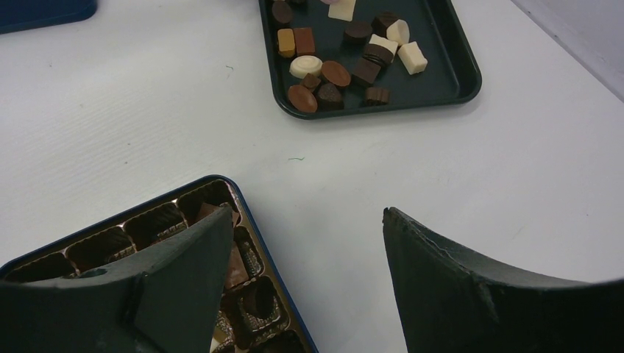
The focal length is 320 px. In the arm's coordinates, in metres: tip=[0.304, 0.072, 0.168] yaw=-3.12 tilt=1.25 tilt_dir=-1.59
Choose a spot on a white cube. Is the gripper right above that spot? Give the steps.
White cube: pixel (410, 54)
Spot straight below the gripper: (289, 255)
Gap right in the picture ≈ 0.135 m
Gap up in the picture ≈ 0.229 m
Picture right, in the arm's axes = (cos(yaw), sin(yaw)) = (cos(-3.12), sin(-3.12)) = (-1.000, -0.022)
Picture up, in the arm's axes = (-sin(yaw), cos(yaw)) = (0.022, -1.000)
Move = gap right · picture right + gap up · picture up = 0.135 · (-1.000, -0.022) + 0.229 · (0.022, -1.000) = (-0.130, -0.232) m
New position = tip + move = (0.304, 0.072) + (-0.130, -0.232) = (0.174, -0.160) m
Length of the move = √((-0.130)² + (-0.232)²) = 0.266 m
Lined up (within 0.02 m)? 0.266 ≥ 0.02, so no
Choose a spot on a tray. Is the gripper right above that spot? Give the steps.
Tray: pixel (447, 84)
Spot straight below the gripper: (289, 255)
Gap right in the picture ≈ 0.182 m
Gap up in the picture ≈ 0.199 m
Picture right, in the arm's axes = (cos(yaw), sin(yaw)) = (cos(-3.12), sin(-3.12)) = (-1.000, -0.022)
Picture up, in the arm's axes = (-sin(yaw), cos(yaw)) = (0.022, -1.000)
Move = gap right · picture right + gap up · picture up = 0.182 · (-1.000, -0.022) + 0.199 · (0.022, -1.000) = (-0.178, -0.203) m
New position = tip + move = (0.304, 0.072) + (-0.178, -0.203) = (0.126, -0.131) m
Length of the move = √((-0.178)² + (-0.203)²) = 0.270 m
Lined up (within 0.02 m)? 0.270 ≥ 0.02, so no
